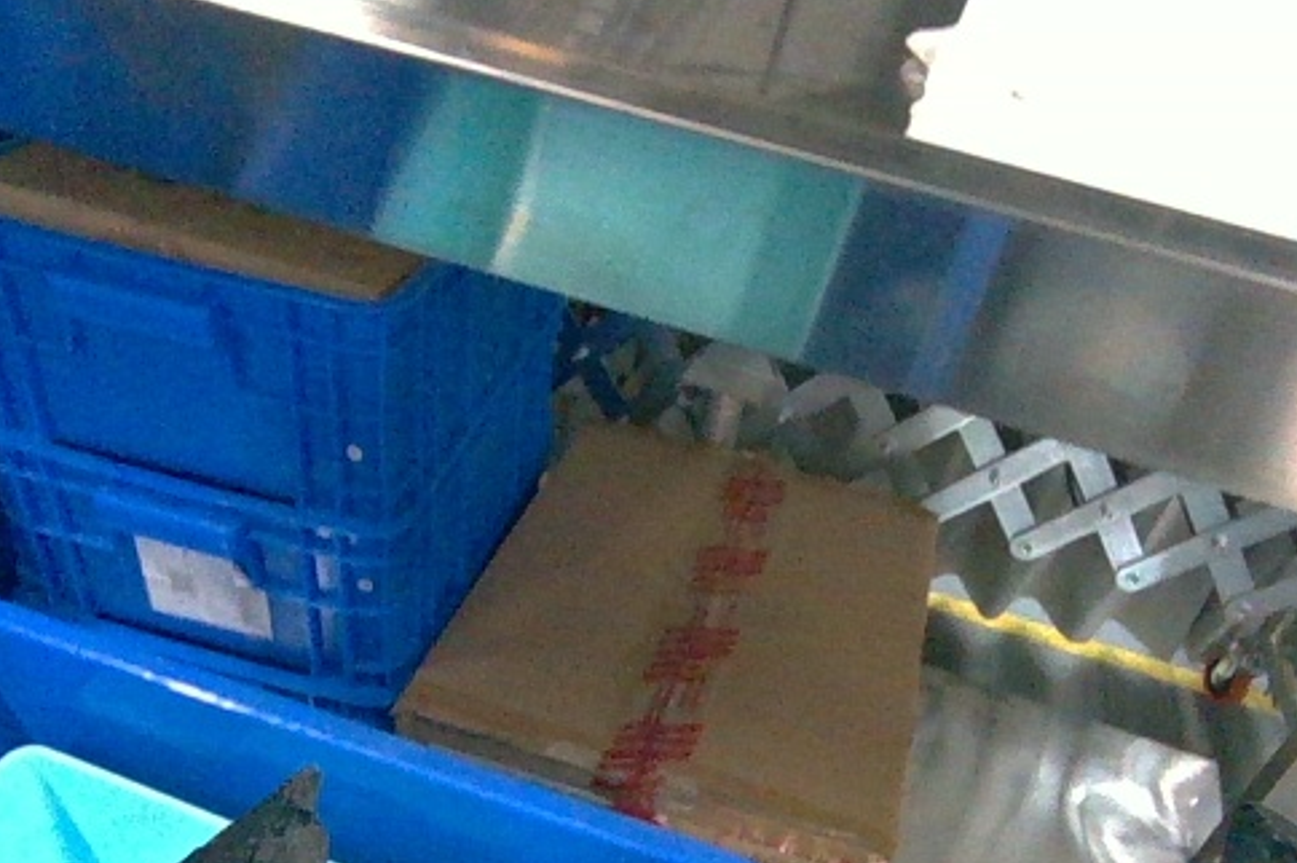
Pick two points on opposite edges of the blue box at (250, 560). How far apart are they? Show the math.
Actual span ~ 37.8 cm
Endpoints: (24, 583), (504, 535)
Apparent span = sqrt((504 - 24)**2 + (583 - 535)**2) = 482 px
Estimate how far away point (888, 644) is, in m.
0.93
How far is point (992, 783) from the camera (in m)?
1.07
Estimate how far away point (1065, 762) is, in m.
1.10
